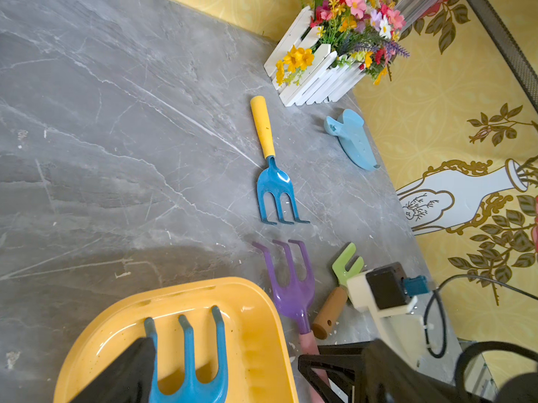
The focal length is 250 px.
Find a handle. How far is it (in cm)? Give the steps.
Pixel: (259, 107)
Edge pixels: (256, 96), (268, 156)
Apparent size = √((268 - 256)² + (156 - 96)²) = 61 px
Actual size ≈ 10.0 cm
Distance from the camera = focal length × actual size / apparent size = 250 × 10.0 / 61 = 41.0 cm
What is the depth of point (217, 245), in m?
0.296
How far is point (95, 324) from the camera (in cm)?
15.5
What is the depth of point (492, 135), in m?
0.525
